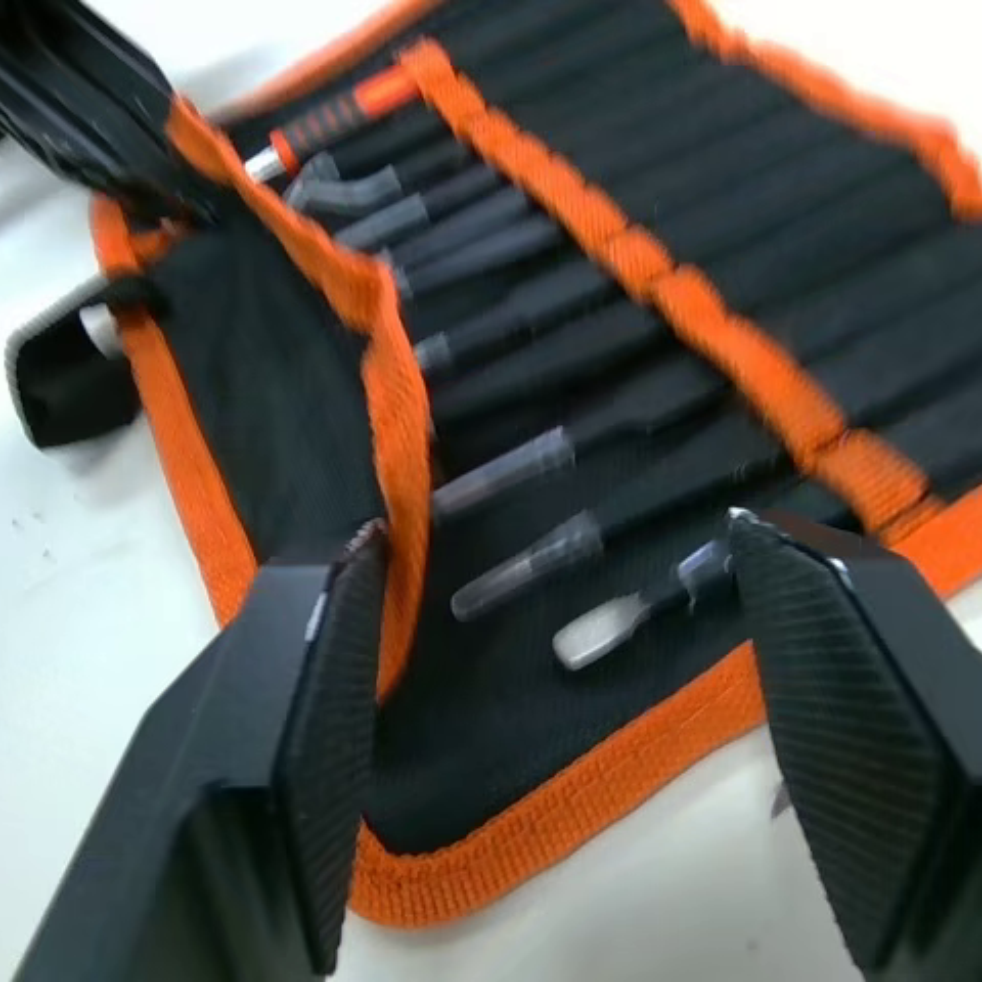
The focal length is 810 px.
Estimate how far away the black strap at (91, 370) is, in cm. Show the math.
Actual span ≈ 2.9 cm
Edge pixels: (72, 295), (107, 432)
Span in pixels = √((107 − 72)² + (432 − 295)²) = 141 px
Distance = focal length × actual span ÷ span in pixels = 810 × 2.9 ÷ 141 = 16.7 cm
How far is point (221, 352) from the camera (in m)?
0.166
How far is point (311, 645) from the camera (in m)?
0.067
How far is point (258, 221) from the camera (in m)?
0.183
